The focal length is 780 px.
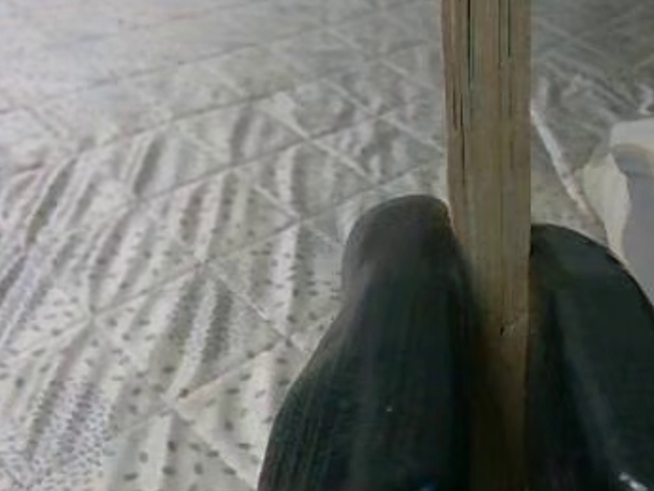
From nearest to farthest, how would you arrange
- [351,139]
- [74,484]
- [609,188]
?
[74,484], [609,188], [351,139]

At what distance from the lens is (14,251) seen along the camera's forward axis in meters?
0.636

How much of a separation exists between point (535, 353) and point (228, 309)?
0.534 meters

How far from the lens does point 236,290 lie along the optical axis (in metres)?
0.618

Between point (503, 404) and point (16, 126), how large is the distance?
750 mm

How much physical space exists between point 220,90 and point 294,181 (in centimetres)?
17.1

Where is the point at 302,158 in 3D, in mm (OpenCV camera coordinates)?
(-23, -85, 756)

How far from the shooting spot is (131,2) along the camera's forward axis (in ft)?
3.158

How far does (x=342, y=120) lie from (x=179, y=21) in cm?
26.7

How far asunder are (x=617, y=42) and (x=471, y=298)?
1044mm

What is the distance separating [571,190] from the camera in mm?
759

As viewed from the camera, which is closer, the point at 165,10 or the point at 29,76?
the point at 29,76

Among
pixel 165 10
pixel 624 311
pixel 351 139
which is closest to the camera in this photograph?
pixel 624 311

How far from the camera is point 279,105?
0.822 meters

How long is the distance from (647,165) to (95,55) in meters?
0.591

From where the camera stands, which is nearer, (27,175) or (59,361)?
(59,361)

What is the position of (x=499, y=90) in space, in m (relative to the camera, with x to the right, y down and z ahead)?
(0.020, -0.018, 0.087)

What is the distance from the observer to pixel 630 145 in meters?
0.667

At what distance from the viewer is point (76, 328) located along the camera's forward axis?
581 mm

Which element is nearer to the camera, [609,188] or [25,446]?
[25,446]

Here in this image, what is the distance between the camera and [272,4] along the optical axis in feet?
3.269

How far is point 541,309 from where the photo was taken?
3.08 inches

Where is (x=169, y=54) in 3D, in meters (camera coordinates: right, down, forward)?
(-0.174, -0.214, 0.877)
